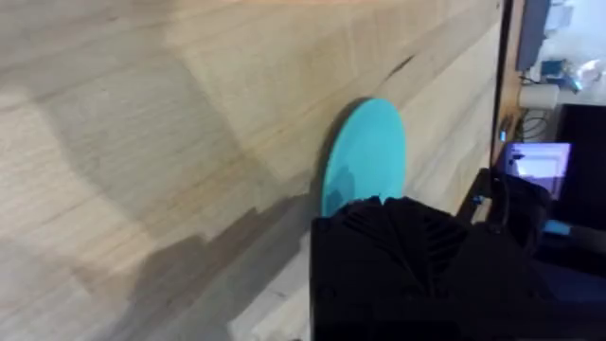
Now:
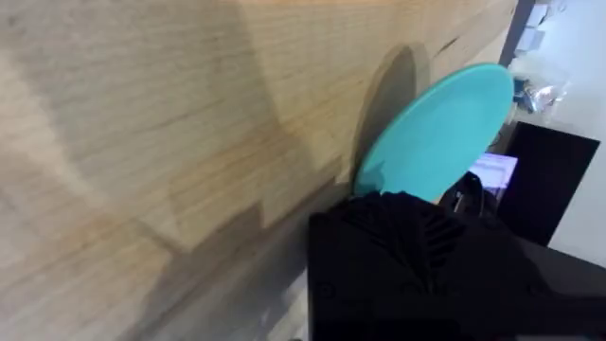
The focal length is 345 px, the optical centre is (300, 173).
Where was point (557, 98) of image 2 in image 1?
[603, 72]
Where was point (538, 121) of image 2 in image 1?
[587, 100]
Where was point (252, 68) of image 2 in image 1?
[133, 156]
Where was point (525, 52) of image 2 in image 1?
[555, 31]
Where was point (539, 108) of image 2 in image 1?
[584, 86]
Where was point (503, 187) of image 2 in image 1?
[560, 176]
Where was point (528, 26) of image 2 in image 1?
[554, 4]
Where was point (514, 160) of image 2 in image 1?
[566, 146]
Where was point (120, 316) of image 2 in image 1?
out of view
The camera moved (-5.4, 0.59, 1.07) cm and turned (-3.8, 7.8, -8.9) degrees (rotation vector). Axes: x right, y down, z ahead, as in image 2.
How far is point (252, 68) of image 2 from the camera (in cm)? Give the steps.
Match in image 1: (133, 156)
Lens distortion: small
Without the rotation = (133, 156) rotated by (3.8, -7.8, 8.9) degrees = (76, 99)
Shift in x = 76 - 252 = -176 px
Pixels from centre = 76 - 300 = -224 px
Depth = (focal length * move right - pixels from centre * move ahead) / shift = (345 * (-5.4) - (-224) * 1.07) / (-176) = (-1863 - (-239.68)) / (-176) = -1623.32 / (-176) = 9.2 cm
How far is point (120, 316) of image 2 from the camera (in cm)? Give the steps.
Match in image 1: out of view, so can't triangulate
Depth ≈ 8.4 cm
